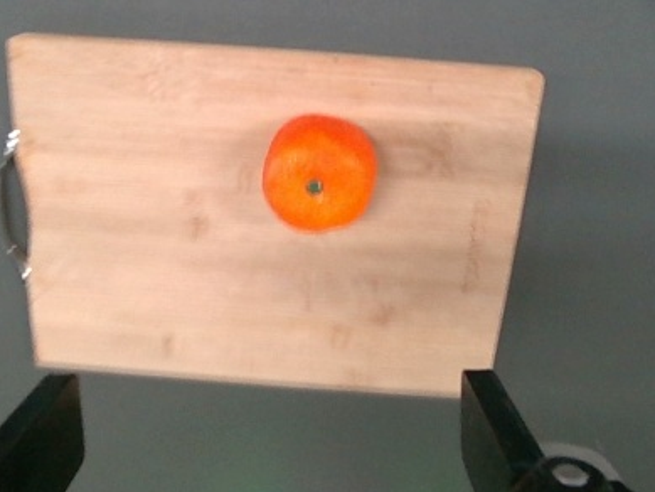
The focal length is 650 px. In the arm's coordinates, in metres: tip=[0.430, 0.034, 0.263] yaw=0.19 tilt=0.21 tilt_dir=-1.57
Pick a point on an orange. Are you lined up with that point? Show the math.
Orange: at (319, 176)
Going straight down, the gripper lands at: (310, 170)
Offset right in the picture ≈ 0.005 m
Offset up in the picture ≈ -0.003 m
Picture right, in the arm's axes = (cos(yaw), sin(yaw)) = (cos(0.19), sin(0.19)) = (0.982, 0.189)
Picture up, in the arm's axes = (-sin(yaw), cos(yaw)) = (-0.189, 0.982)
Move = offset right × picture right + offset up × picture up = 0.005 × (0.982, 0.189) + (-0.003) × (-0.189, 0.982) = (0.005, -0.002) m
Goal = tip + move = (0.430, 0.034) + (0.005, -0.002) = (0.435, 0.032) m
Length of the move = √(0.005² + (-0.002)²) = 0.005 m
Lined up (within 0.02 m)? 0.005 < 0.02, so yes
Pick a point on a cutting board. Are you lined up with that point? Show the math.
Cutting board: at (169, 273)
Going straight down, the gripper lands at: (310, 170)
Offset right in the picture ≈ -0.102 m
Offset up in the picture ≈ -0.090 m
Picture right, in the arm's axes = (cos(yaw), sin(yaw)) = (cos(0.19), sin(0.19)) = (0.982, 0.189)
Picture up, in the arm's axes = (-sin(yaw), cos(yaw)) = (-0.189, 0.982)
Move = offset right × picture right + offset up × picture up = -0.102 × (0.982, 0.189) + (-0.090) × (-0.189, 0.982) = (-0.083, -0.108) m
Goal = tip + move = (0.430, 0.034) + (-0.083, -0.108) = (0.347, -0.074) m
Length of the move = √((-0.083)² + (-0.108)²) = 0.136 m
Lined up (within 0.02 m)? 0.136 ≥ 0.02, so no
